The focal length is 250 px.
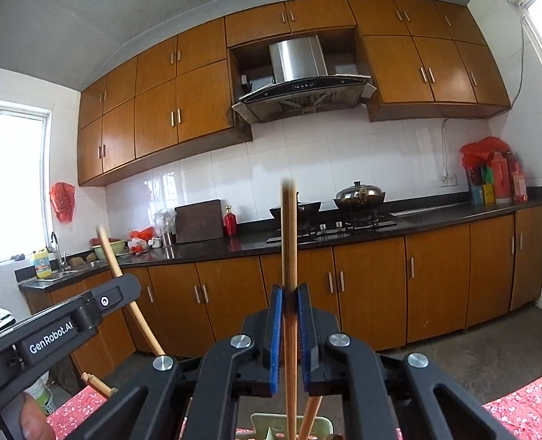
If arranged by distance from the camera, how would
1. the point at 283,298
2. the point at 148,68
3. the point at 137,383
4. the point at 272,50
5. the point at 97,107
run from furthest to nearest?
1. the point at 97,107
2. the point at 148,68
3. the point at 272,50
4. the point at 283,298
5. the point at 137,383

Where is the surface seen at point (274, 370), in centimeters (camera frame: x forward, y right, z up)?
(6.8, 0.0, -4.6)

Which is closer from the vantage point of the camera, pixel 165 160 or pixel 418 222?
pixel 418 222

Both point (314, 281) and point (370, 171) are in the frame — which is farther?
point (370, 171)

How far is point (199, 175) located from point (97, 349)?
1482 millimetres

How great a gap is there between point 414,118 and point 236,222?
151.7 centimetres

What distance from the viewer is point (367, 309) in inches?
46.51

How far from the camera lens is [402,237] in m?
1.115

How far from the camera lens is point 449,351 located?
100.5 cm

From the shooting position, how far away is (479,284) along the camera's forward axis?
1029mm

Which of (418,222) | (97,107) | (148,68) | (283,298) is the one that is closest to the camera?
(283,298)

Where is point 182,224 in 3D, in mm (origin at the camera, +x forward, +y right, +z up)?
(1879, -691, -31)

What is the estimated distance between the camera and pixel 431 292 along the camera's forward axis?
3.615 feet

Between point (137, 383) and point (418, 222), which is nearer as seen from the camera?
point (137, 383)

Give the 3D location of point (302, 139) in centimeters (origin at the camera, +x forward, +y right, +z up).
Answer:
(172.0, 21.8, 57.2)

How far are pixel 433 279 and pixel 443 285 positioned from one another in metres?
0.081

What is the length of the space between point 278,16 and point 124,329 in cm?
244.6

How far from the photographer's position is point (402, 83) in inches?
47.84

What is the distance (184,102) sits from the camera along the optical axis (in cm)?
149.4

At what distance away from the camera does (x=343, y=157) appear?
65.79 inches

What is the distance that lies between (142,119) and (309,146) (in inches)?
49.10

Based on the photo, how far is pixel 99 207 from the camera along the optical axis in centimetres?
205.1

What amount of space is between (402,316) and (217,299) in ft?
3.345
